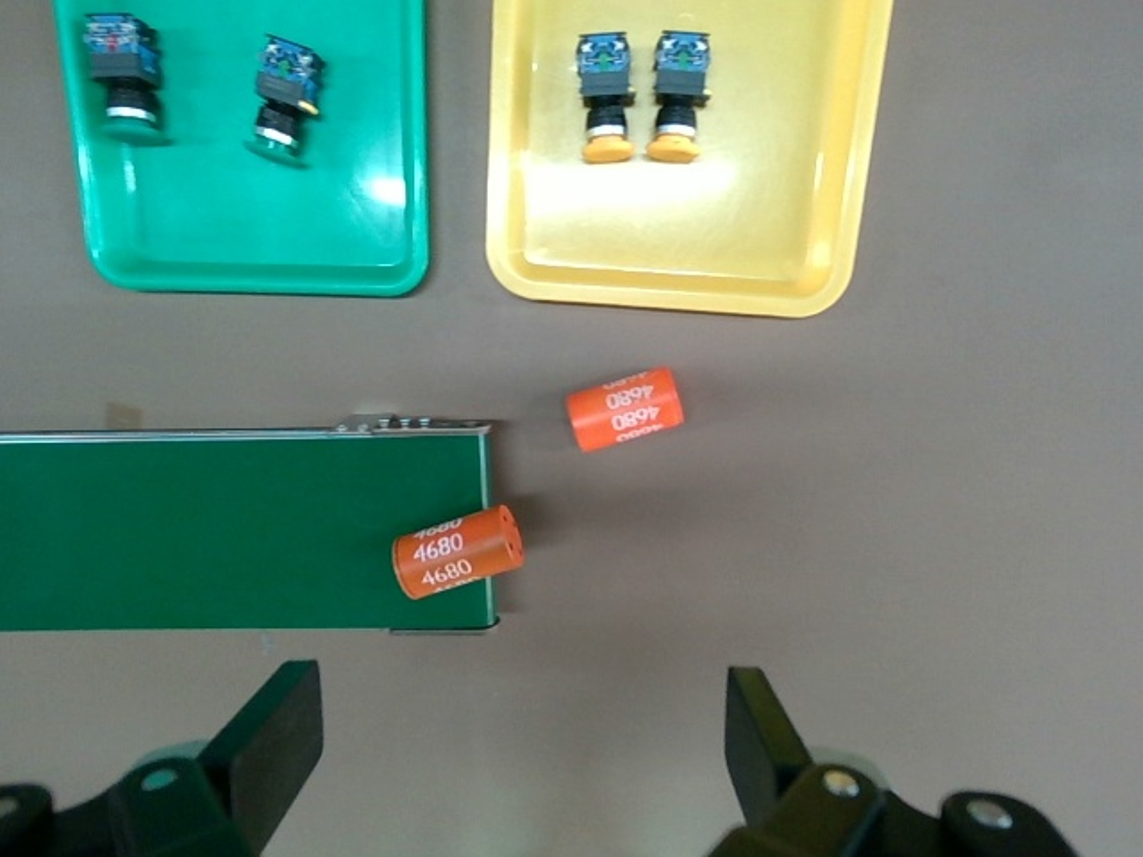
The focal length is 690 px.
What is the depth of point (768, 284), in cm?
52.7
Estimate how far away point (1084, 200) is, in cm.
50.9
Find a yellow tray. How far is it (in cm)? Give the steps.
Pixel: (743, 231)
Edge pixels: (489, 148), (866, 158)
Apparent span = √((866 − 489)² + (158 − 148)²) = 377 px
Physical span ≈ 27.0 cm
Depth = focal length × physical span / apparent span = 690 × 27.0 / 377 = 49.4 cm
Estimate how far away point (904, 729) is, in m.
0.611
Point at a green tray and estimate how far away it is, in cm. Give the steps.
Pixel: (188, 215)
Edge pixels: (74, 148), (425, 148)
Apparent span = 425 − 74 = 351 px
Physical span ≈ 25.3 cm
Depth = focal length × physical span / apparent span = 690 × 25.3 / 351 = 49.7 cm
